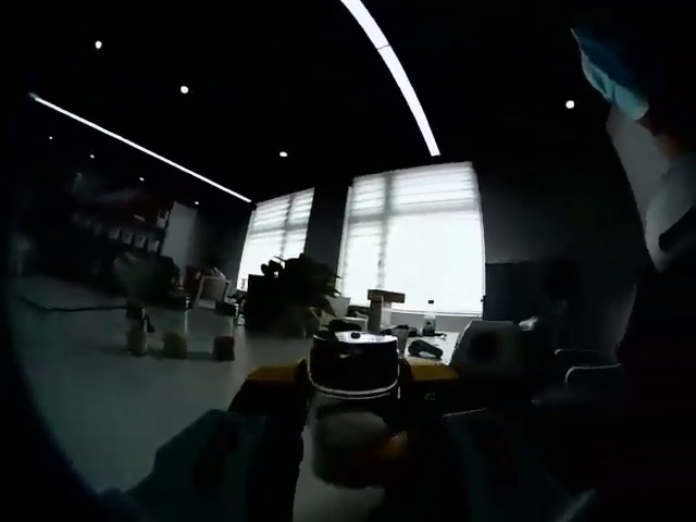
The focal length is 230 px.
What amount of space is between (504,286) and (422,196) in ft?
4.723

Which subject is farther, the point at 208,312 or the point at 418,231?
the point at 418,231

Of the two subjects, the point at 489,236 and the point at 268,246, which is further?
the point at 268,246

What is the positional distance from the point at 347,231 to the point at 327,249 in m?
0.351

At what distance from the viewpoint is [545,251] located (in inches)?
65.40

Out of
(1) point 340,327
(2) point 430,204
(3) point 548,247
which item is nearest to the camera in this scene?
(1) point 340,327

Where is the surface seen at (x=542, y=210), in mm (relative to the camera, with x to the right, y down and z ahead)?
(1903, -513, 1732)

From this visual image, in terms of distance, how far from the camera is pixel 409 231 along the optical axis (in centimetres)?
255.7

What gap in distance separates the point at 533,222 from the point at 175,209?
6.087 meters

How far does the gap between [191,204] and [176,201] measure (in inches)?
16.10

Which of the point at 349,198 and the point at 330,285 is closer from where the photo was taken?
the point at 330,285

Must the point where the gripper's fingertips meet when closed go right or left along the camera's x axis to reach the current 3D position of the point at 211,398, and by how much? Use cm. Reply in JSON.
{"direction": "left", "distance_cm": 19.0}

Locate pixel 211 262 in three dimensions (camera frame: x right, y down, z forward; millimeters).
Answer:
(-3341, 47, 4534)

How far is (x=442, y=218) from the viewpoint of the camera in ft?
7.850

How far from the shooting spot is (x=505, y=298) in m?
1.592

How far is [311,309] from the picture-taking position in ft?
3.136

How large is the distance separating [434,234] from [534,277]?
119.1 cm

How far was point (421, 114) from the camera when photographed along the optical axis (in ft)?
5.441

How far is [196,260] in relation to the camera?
416.1cm

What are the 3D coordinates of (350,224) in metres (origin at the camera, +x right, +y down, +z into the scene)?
(-0.073, -0.473, 2.985)

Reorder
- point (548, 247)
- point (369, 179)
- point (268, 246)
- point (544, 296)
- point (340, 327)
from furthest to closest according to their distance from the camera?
point (268, 246) > point (369, 179) > point (548, 247) > point (544, 296) > point (340, 327)

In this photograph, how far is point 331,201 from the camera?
3160 mm

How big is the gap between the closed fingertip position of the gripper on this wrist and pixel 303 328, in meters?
0.876

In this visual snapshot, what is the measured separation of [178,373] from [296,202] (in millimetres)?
3635

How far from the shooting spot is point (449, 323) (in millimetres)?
2033

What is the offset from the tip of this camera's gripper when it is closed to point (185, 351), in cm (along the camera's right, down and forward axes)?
(-32.5, 12.5, 19.9)

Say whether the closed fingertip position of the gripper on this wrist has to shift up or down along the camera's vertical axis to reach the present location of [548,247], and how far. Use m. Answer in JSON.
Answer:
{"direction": "up", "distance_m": 0.179}
